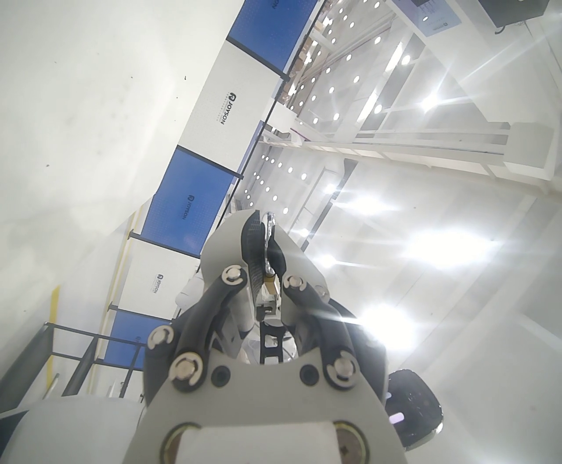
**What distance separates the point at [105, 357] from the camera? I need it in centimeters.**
About 439 cm

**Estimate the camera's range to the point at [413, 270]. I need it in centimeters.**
About 441 cm

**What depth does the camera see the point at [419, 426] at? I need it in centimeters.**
About 45 cm

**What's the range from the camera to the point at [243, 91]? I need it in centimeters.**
About 272 cm

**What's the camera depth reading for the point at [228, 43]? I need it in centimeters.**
About 248 cm

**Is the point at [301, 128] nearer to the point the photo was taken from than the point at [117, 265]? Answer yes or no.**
No

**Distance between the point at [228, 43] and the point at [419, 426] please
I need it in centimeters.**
About 357 cm

